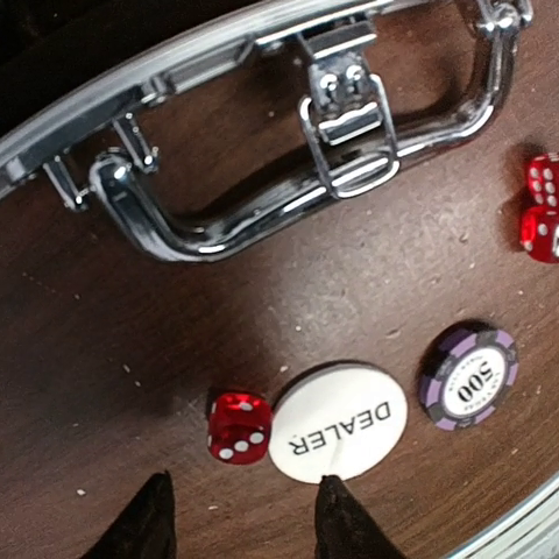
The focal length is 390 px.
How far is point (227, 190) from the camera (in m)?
0.095
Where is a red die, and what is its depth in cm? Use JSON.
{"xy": [239, 427], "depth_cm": 10.0}
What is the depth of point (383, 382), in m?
0.114
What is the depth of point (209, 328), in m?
0.106
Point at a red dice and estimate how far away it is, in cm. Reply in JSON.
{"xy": [550, 232], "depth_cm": 9.3}
